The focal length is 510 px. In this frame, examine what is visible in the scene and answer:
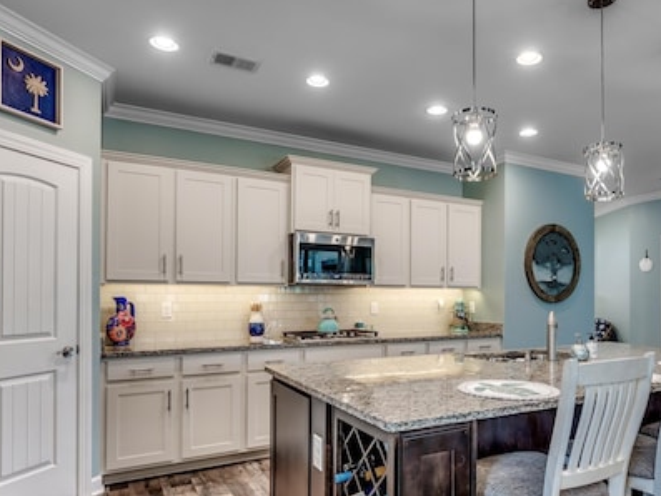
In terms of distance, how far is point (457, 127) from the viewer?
2468 millimetres

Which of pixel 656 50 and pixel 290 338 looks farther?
pixel 290 338

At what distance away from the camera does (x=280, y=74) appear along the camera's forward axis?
3.52 m

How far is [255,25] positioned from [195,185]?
153 cm

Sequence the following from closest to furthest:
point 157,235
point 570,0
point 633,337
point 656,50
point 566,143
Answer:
point 570,0 < point 656,50 < point 157,235 < point 566,143 < point 633,337

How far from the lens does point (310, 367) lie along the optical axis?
8.56ft

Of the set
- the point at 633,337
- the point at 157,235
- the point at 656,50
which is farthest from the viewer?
the point at 633,337

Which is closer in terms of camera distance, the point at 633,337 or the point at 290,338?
the point at 290,338

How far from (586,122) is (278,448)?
3561mm

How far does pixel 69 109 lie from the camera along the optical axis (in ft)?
10.9

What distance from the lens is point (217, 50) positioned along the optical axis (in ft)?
10.6

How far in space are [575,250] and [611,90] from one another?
2423mm

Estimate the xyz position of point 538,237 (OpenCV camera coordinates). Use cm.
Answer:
(223, -11, 528)

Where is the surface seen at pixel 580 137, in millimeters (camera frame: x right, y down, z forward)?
(2304, -1017, 4551)

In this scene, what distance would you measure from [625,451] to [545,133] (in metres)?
3.43

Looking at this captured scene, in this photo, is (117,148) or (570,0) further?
(117,148)

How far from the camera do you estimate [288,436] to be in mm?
2328

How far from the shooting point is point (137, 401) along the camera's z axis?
3602 mm

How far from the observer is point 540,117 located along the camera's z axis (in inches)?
161

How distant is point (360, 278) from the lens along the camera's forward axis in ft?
15.1

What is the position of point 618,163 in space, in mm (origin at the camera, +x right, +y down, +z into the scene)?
(1597, -465, 2711)

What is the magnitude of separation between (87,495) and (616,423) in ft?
10.2

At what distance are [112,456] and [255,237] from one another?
6.09ft
